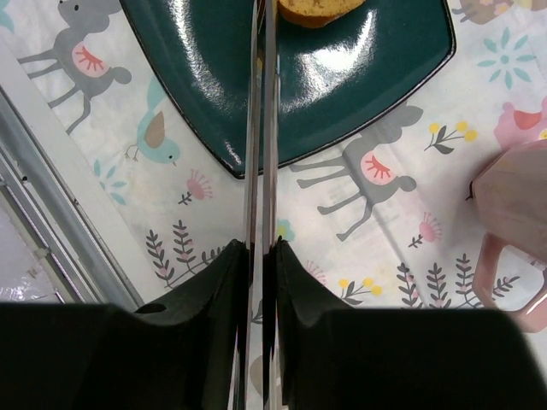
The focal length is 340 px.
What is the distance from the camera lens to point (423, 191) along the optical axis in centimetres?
25.0

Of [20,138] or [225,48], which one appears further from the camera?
[20,138]

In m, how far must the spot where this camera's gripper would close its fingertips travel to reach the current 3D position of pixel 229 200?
0.11

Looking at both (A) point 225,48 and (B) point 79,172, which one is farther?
(B) point 79,172

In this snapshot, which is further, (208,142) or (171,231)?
(171,231)

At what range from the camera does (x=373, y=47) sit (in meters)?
0.21

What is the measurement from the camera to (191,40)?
0.22 metres

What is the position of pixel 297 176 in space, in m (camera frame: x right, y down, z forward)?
(0.017, -0.025, 0.251)

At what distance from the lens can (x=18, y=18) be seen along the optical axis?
239 millimetres

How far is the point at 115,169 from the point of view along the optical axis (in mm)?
256

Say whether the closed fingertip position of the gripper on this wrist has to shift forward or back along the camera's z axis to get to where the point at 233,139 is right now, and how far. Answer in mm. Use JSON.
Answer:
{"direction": "forward", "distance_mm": 81}

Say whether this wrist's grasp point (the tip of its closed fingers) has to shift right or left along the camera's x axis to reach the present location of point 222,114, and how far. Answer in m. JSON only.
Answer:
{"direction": "left", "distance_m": 0.028}

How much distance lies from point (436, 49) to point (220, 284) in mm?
207

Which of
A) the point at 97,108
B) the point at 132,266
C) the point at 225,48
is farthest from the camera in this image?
the point at 132,266

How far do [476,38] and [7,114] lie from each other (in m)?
0.35

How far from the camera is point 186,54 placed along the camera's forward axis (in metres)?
0.22

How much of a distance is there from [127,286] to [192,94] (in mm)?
164

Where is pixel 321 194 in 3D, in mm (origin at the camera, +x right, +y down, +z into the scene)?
(36, -12, 253)

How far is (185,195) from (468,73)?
223mm

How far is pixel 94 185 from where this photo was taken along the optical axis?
260 mm

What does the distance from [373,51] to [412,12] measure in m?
0.03

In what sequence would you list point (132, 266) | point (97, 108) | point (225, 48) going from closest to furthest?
point (225, 48) < point (97, 108) < point (132, 266)

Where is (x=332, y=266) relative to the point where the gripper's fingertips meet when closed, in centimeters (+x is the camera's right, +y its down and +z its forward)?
(5.2, 2.8, 11.5)

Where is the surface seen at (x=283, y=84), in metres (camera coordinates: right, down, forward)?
(0.006, -0.083, 0.223)

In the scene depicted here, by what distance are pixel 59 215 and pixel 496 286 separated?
35.3 cm

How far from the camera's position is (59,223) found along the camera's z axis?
10.53 inches

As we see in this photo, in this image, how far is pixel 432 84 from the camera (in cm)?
23.4
